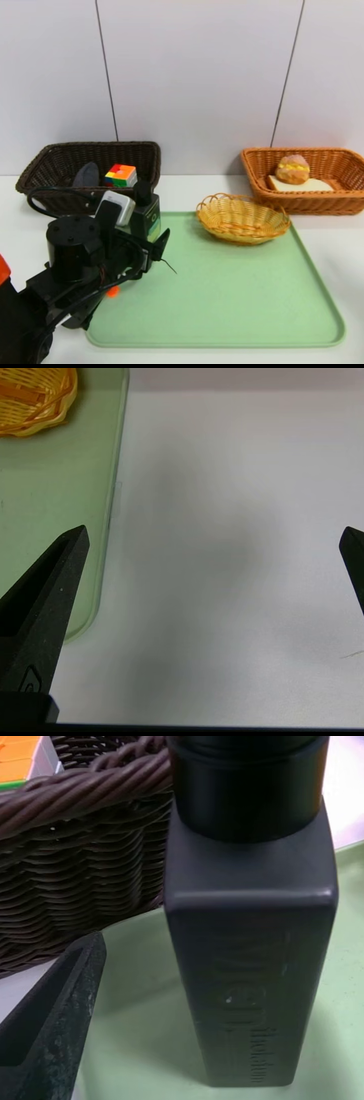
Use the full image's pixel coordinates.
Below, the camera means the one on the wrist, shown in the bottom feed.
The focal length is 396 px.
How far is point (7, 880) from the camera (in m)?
0.134
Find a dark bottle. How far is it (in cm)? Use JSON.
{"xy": [251, 968], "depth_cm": 8.5}
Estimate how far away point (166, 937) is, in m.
0.199
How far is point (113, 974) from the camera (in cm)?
19.0
